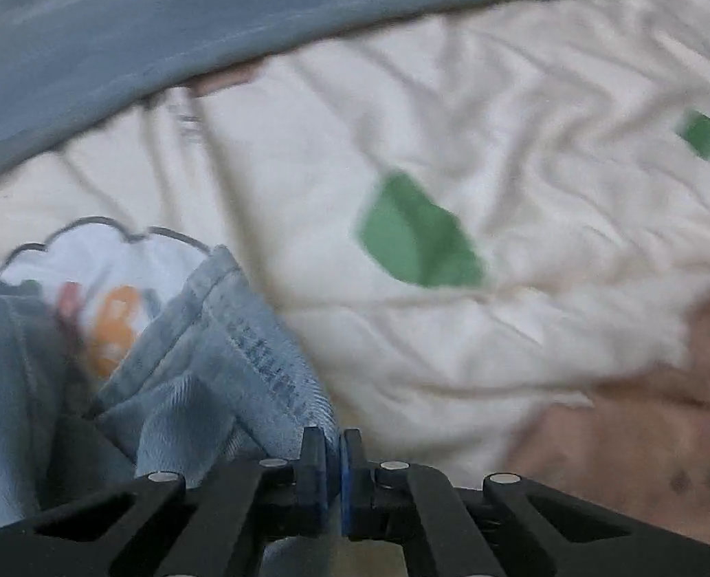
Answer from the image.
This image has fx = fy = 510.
Range to the spot at pixel (458, 567)? I need it in m. Round it. Digits only.
=> 0.06
From this vantage point, how far off is the spot at pixel (702, 89)? I need it in m. Round it. Digits only.
=> 0.27
distance the spot at pixel (702, 89) and the spot at pixel (283, 206)
I need it in m. Round it. Digits only.
=> 0.29
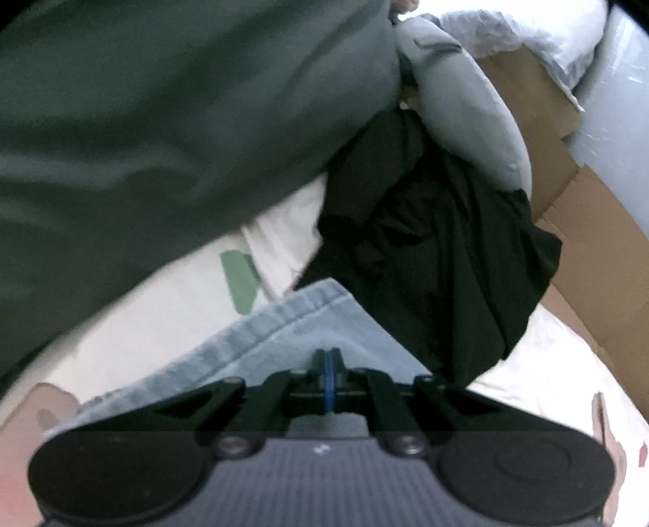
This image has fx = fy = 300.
Range to the spot at pixel (112, 93)? I need it in m. Round it. Digits only.
=> 0.10
From this vantage point, how far off is the spot at pixel (207, 151)? I need it in m. Round it. Digits only.
=> 0.17
distance the spot at pixel (112, 93) and the spot at pixel (516, 99)
I need it in m. Round it. Digits only.
=> 0.50
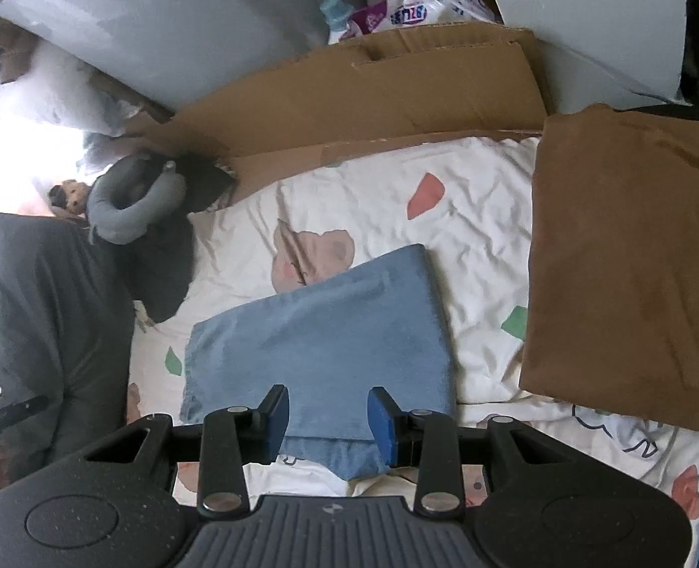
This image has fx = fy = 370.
Range to the spot at pixel (513, 157)? I need it in m. Round it. Digits only.
=> 0.47
From this vantage point, how far off is the spot at pixel (68, 76)? I need it in m. Round it. Digits only.
=> 0.54
distance the spot at pixel (444, 203) and the spot at pixel (513, 157)
I need it in m. Round it. Digits only.
=> 0.13
